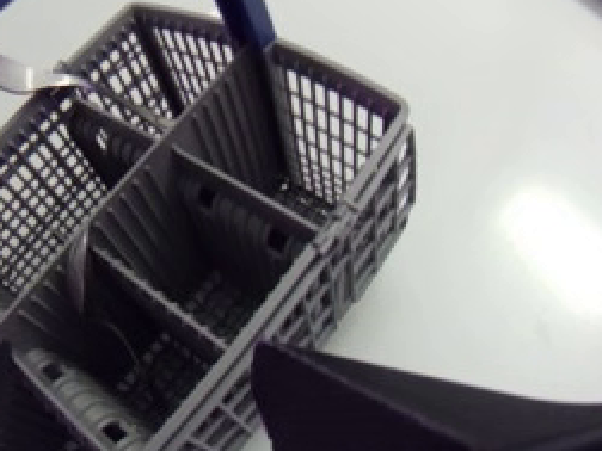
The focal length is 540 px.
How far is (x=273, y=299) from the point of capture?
165 millimetres

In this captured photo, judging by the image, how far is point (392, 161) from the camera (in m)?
0.198

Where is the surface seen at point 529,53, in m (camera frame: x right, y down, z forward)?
(0.174, -0.119, 0.358)

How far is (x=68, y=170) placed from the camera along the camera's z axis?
251 millimetres

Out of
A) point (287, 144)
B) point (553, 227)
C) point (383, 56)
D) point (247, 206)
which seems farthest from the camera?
point (383, 56)

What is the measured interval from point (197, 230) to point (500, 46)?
0.266m

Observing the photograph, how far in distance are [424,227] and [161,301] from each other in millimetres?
169

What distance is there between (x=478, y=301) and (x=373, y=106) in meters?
0.133

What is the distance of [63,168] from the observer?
0.249 meters

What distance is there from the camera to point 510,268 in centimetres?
28.8

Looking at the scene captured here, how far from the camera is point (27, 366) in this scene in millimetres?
172

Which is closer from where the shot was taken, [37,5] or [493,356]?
[493,356]

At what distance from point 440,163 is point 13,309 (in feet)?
0.821

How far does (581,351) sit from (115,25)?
29.4 centimetres

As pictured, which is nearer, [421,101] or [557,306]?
[557,306]

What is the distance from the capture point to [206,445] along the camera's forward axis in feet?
0.583

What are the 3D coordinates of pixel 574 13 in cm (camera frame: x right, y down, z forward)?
(23.4, -16.2, 37.6)

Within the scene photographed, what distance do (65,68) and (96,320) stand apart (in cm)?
11.7

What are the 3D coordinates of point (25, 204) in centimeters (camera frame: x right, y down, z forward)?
(-13.5, -1.1, 24.1)

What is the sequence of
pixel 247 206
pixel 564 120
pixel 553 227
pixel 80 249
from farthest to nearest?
1. pixel 564 120
2. pixel 553 227
3. pixel 247 206
4. pixel 80 249

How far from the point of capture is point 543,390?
25.5cm

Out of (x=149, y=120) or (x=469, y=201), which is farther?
(x=469, y=201)

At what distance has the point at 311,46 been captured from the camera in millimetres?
378
